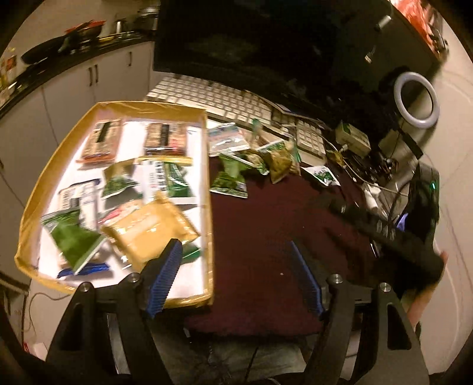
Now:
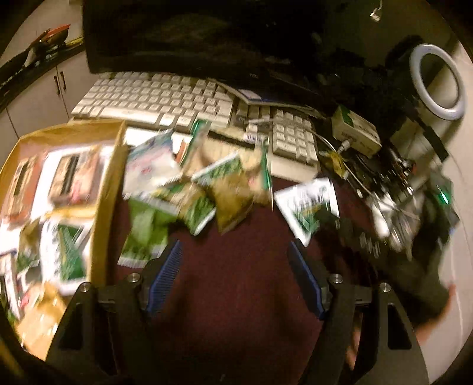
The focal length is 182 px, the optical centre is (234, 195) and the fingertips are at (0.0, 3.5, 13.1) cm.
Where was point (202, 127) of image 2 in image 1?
[258, 123]
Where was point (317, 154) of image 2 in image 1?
[325, 151]
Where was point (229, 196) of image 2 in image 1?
[280, 159]
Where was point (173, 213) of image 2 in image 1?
[249, 166]
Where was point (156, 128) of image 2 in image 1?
[223, 120]
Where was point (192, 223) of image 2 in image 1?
[261, 171]
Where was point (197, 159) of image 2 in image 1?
[257, 141]
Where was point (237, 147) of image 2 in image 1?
[279, 137]
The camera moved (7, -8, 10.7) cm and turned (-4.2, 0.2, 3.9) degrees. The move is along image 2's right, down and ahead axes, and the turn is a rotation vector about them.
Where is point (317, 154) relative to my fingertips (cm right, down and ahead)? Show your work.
In image 1: (325, 151)
Lens distortion: too large to triangulate
Depth ≈ 26.5 cm
Right of the camera ≈ 13.3 cm
Down from the camera ≈ -6.5 cm
From the fingertips = (right, down, depth) − fingertips = (13.3, -6.5, 26.5) − (0.0, 3.5, 13.1) = (13.3, -10.0, 13.4) cm
Would the fingertips close on that exact spot? no
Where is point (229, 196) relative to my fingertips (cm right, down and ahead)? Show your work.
In image 1: (280, 159)
Lens distortion: small
With the camera's turn undone = (280, 159) rotated by (4.2, -0.2, -3.9) degrees = (277, 142)
Shift in y = 142 − 196 = -54 px
Pixels from centre = 142 − 195 = -53 px
Depth = (focal length × move down − pixels from centre × move ahead) ÷ shift = (182 × (-8) − (-53) × 10.7) ÷ (-54) = (-1456 − (-567.1)) ÷ (-54) = -888.9 ÷ (-54) = 16.5 cm
Right of the camera = (x − centre x) × depth ÷ focal length = (229 − 234) × 16.5 ÷ 182 = -0.5 cm
Down from the camera = (y − centre y) × depth ÷ focal length = (196 − 195) × 16.5 ÷ 182 = 0.1 cm
From the fingertips = (right, down, depth) − fingertips = (-0.5, 0.1, 16.5) − (0.0, 3.5, 13.1) = (-0.5, -3.4, 3.4) cm
Would the fingertips close on that exact spot? no
